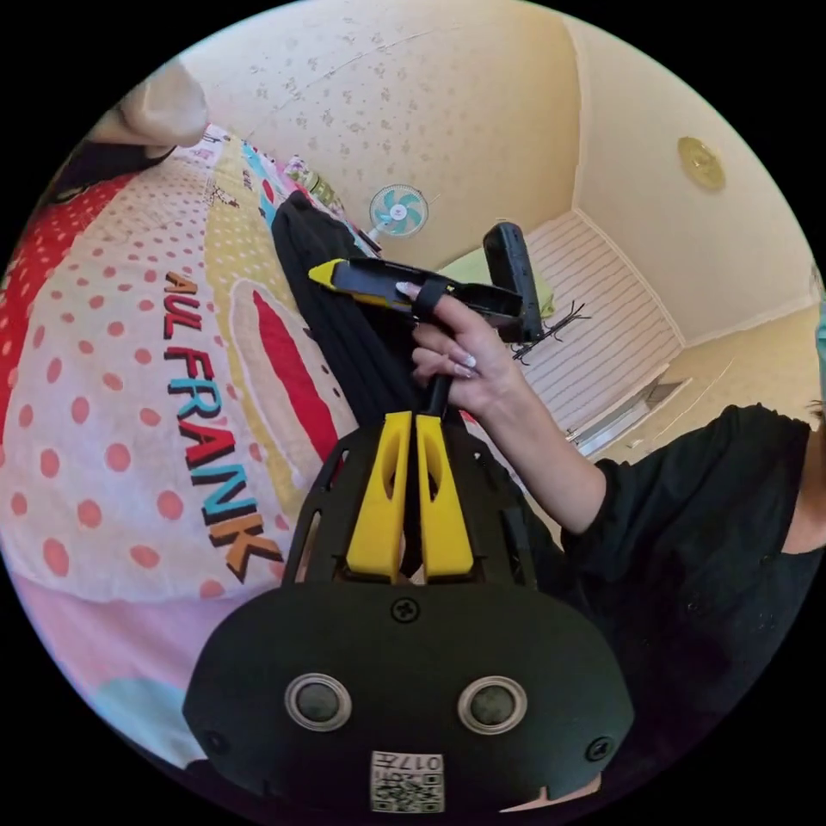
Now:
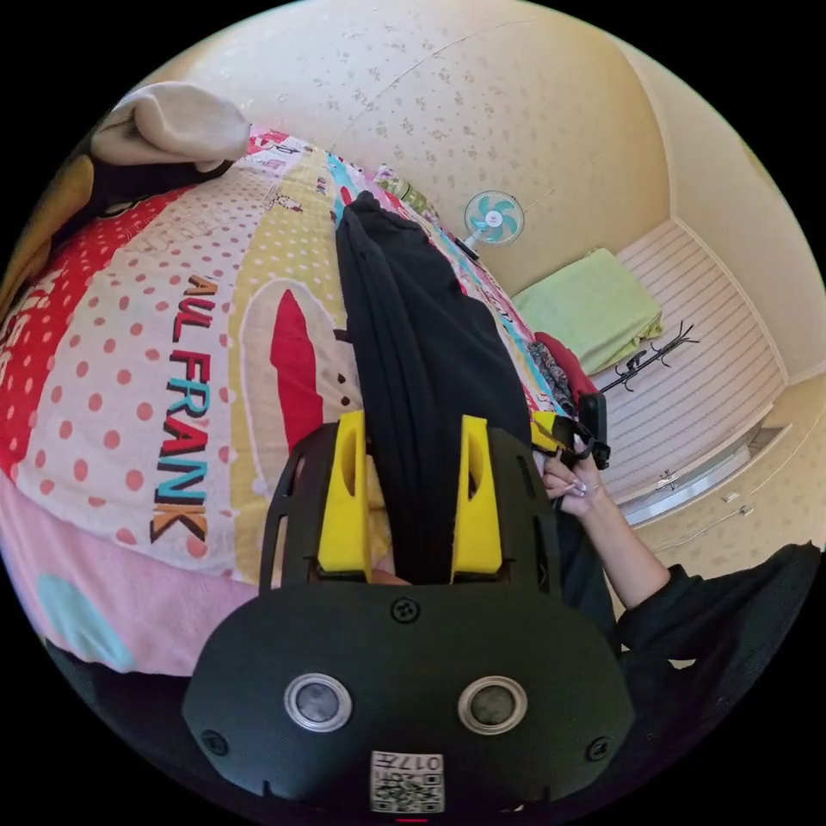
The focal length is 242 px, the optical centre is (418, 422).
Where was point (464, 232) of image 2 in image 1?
[368, 225]
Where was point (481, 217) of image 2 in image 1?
[386, 210]
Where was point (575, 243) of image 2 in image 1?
[473, 234]
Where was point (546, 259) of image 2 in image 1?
[445, 249]
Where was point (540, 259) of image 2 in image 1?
[439, 249]
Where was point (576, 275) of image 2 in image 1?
[473, 264]
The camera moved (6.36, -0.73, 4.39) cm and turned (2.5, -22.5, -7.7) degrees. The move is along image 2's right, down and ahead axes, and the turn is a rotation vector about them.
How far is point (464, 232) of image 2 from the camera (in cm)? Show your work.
Same point in image 1: (368, 225)
Lens distortion: too large to triangulate
Depth ≈ 147.9 cm
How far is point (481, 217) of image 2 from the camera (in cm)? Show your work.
Same point in image 1: (386, 210)
Lens distortion: too large to triangulate
Depth ≈ 121.9 cm
